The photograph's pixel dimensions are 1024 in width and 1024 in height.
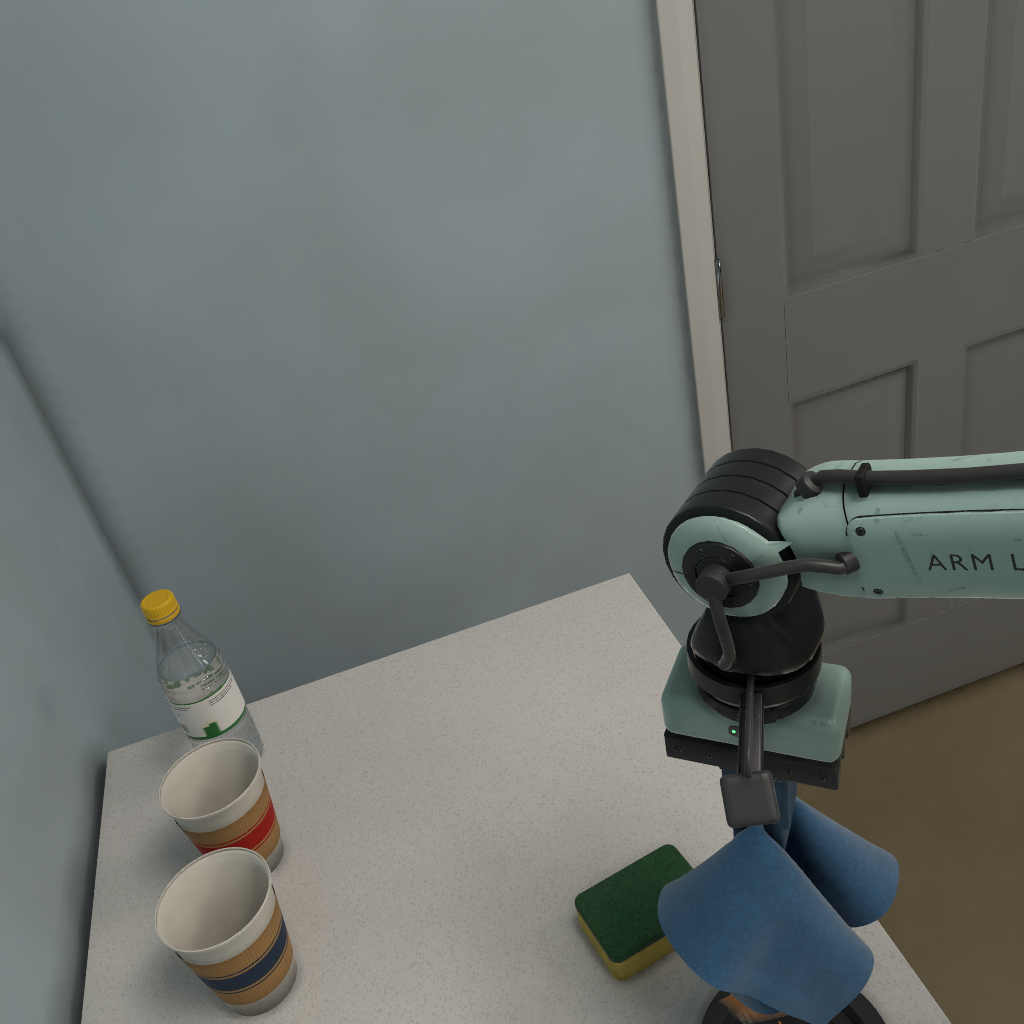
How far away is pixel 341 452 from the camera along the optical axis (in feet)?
4.644

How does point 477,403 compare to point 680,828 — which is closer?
point 680,828

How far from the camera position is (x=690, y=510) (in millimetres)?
452

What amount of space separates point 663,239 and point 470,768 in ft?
2.701

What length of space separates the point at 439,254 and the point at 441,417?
0.240 m

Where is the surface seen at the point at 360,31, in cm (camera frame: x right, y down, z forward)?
(-18.0, -57.2, 116.0)

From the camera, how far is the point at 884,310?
5.134 ft

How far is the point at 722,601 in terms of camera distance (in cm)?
46.1

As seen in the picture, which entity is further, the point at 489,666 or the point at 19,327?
the point at 19,327

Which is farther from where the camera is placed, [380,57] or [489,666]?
[380,57]

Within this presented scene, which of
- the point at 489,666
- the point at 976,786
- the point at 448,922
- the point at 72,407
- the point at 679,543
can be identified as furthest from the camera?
the point at 976,786

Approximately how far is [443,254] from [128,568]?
0.638 m

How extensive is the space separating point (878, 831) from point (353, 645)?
1.057 metres

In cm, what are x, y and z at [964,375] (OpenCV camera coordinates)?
(78.0, -23.5, 167.8)

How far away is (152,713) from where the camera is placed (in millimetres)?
1323

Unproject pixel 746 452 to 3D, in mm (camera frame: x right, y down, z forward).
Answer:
(114, -29, 475)

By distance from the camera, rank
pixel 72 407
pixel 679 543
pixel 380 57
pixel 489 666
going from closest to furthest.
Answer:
pixel 679 543
pixel 489 666
pixel 380 57
pixel 72 407

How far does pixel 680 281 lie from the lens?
4.712 feet

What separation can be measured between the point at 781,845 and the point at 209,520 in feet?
3.401

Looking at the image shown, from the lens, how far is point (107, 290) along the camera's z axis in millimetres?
1220

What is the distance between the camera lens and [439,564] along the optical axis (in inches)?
61.30

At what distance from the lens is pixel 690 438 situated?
5.171 feet

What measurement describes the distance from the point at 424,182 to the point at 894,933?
4.732 ft
